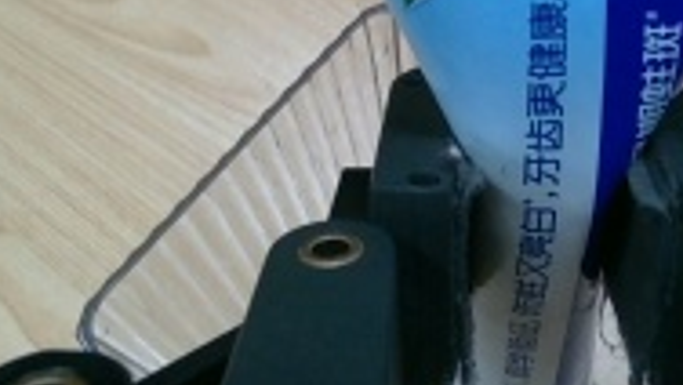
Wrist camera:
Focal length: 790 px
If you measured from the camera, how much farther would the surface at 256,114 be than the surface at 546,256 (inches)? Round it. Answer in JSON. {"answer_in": 8}
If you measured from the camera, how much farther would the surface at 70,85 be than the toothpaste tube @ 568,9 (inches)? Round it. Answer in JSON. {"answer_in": 10}
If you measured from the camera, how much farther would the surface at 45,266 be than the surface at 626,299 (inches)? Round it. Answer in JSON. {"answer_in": 8}
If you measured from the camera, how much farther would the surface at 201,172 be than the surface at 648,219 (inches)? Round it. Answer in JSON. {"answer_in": 8}
